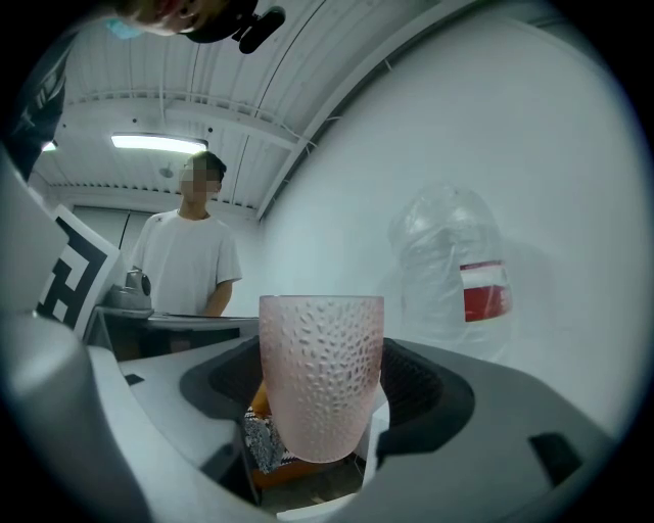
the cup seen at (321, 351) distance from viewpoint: 6 centimetres
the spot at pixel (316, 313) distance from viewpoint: 6 centimetres
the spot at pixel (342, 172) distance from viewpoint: 102 centimetres
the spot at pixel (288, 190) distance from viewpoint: 191 centimetres
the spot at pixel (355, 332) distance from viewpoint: 7 centimetres
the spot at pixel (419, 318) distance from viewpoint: 28 centimetres
